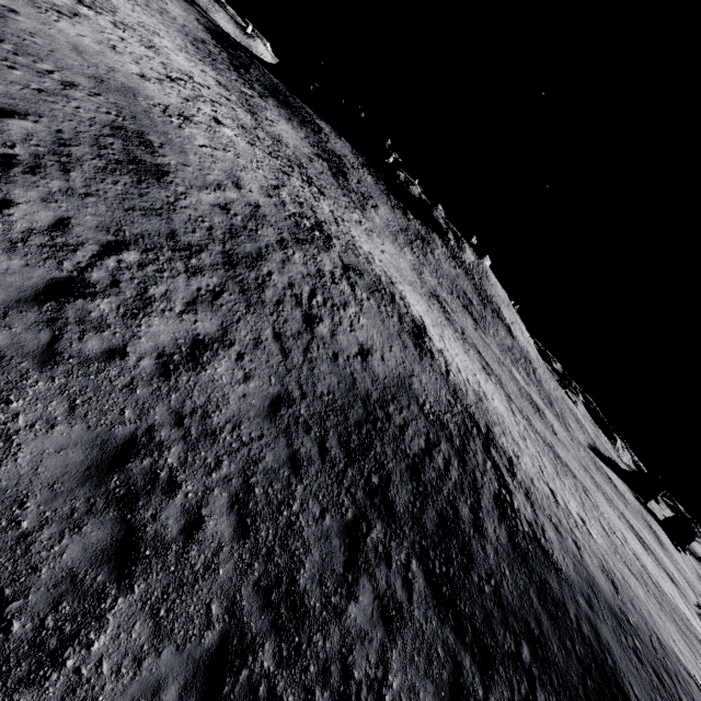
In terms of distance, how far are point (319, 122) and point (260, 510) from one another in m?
80.6

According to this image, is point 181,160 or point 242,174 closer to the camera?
point 181,160

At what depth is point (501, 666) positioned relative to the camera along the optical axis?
939cm

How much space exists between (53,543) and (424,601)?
331 inches

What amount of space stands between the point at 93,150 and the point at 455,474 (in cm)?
1733

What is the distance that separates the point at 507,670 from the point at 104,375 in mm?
12615

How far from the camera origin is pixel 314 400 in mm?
11516

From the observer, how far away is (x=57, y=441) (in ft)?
20.5

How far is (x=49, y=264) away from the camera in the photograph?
8.11 metres

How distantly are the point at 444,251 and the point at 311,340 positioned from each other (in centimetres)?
7053

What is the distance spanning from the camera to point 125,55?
17.7m

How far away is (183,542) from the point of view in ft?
21.5

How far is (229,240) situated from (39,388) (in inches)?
358

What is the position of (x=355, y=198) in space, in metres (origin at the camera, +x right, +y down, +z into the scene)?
(0.73, -22.36, 51.66)

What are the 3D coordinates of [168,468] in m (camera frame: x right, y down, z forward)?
(-3.75, 2.42, 7.20)

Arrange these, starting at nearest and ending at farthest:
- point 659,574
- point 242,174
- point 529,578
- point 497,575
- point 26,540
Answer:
1. point 26,540
2. point 497,575
3. point 529,578
4. point 242,174
5. point 659,574

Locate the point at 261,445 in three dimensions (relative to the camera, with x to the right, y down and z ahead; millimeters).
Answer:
(-2300, 2441, 9031)

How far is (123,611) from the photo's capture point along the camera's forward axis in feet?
17.9

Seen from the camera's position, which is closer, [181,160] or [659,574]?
[181,160]

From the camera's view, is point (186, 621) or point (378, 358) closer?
point (186, 621)

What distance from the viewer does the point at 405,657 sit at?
793 centimetres

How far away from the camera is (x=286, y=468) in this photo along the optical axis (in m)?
9.09

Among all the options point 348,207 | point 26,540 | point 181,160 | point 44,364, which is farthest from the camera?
point 348,207
